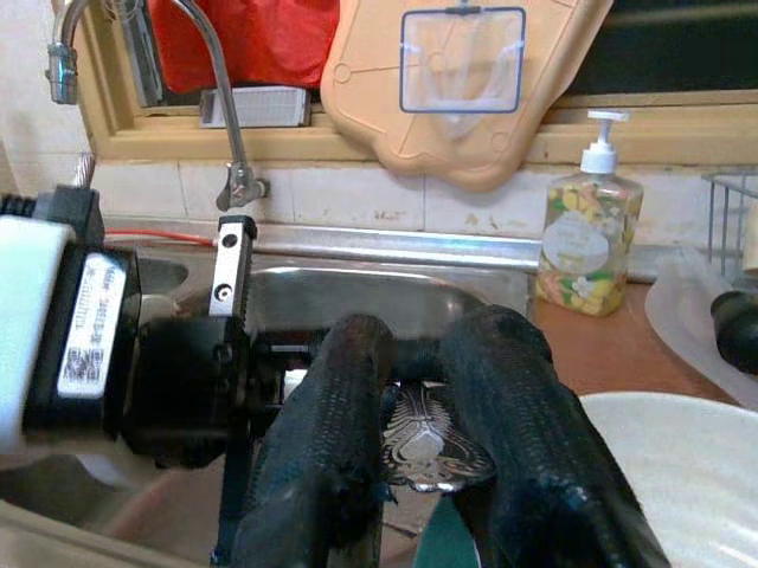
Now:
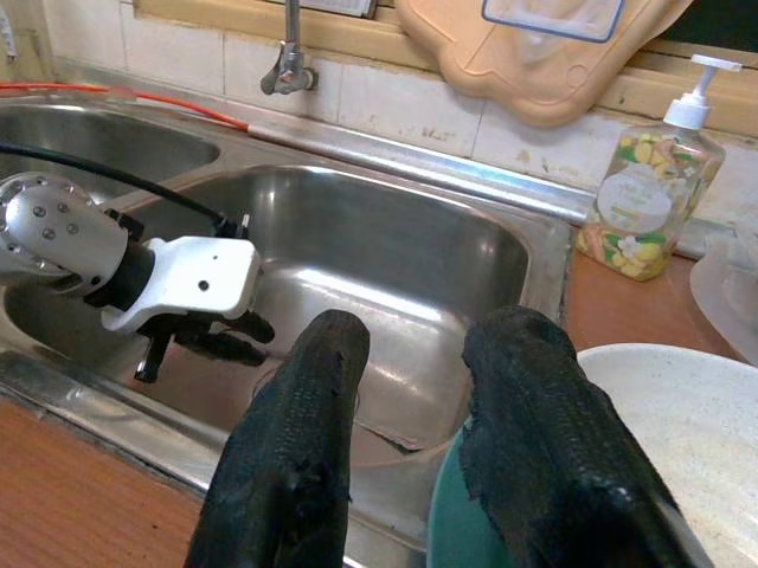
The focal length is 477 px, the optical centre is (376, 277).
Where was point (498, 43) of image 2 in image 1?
[422, 127]
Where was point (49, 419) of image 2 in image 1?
out of view
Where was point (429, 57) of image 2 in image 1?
[365, 149]
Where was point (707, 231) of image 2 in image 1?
[656, 254]
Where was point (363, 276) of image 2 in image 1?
hidden
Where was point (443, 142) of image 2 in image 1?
[396, 221]
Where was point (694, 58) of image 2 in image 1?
[590, 114]
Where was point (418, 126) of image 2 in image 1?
[370, 210]
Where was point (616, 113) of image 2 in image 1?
[544, 165]
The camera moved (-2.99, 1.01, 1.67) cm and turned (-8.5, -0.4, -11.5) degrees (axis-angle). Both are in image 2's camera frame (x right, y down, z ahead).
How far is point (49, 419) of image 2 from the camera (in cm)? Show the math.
Same point in image 1: out of view, so can't triangulate
Estimated depth ~ 21.4 cm
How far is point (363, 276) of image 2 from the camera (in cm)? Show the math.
Same point in image 1: hidden, so can't triangulate
Estimated depth ~ 59.3 cm
